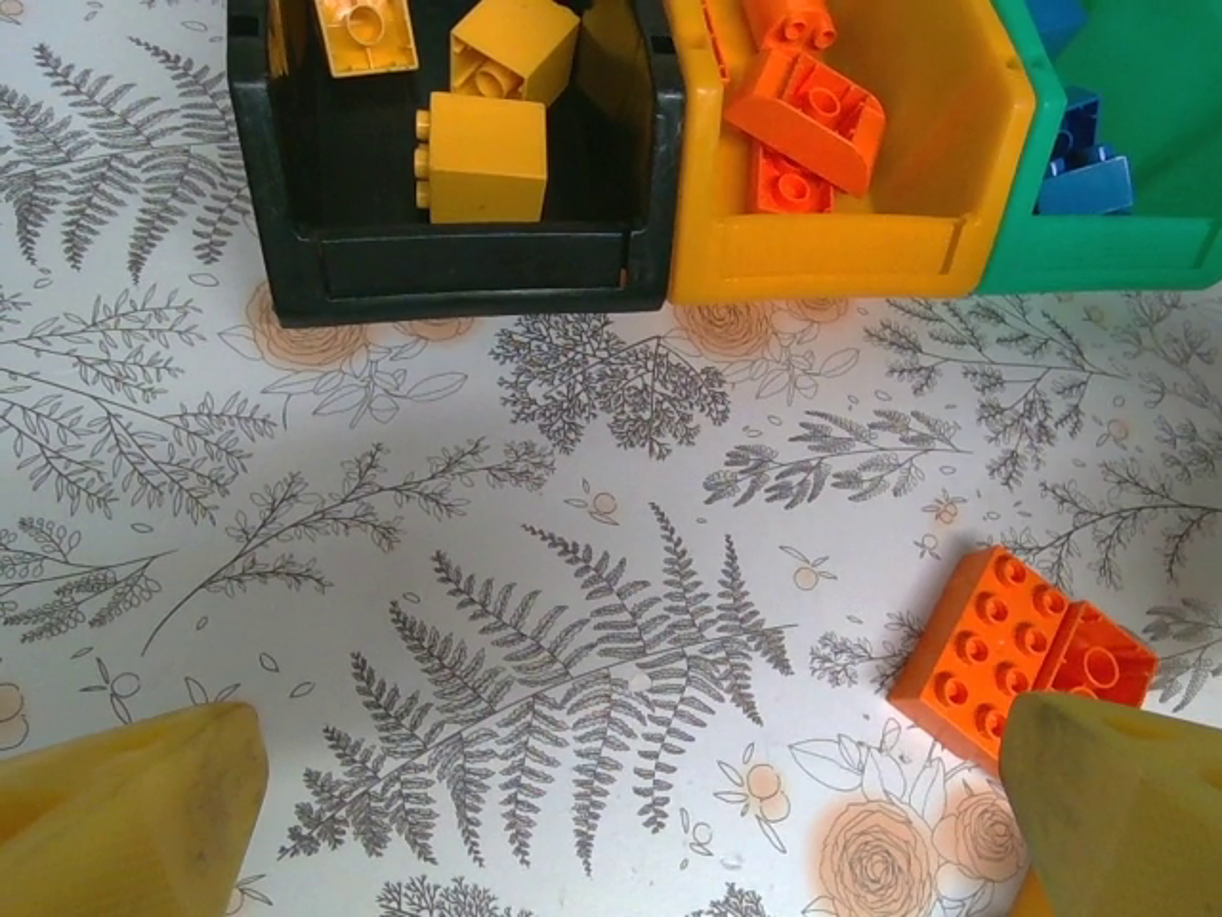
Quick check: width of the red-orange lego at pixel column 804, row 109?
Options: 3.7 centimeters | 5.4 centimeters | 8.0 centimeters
3.7 centimeters
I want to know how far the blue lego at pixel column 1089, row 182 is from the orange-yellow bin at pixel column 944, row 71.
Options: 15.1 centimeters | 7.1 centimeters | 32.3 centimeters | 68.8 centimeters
7.1 centimeters
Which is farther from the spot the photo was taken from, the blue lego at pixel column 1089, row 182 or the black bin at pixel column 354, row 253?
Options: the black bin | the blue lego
the blue lego
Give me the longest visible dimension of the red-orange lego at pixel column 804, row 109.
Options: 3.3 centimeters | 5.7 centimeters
5.7 centimeters
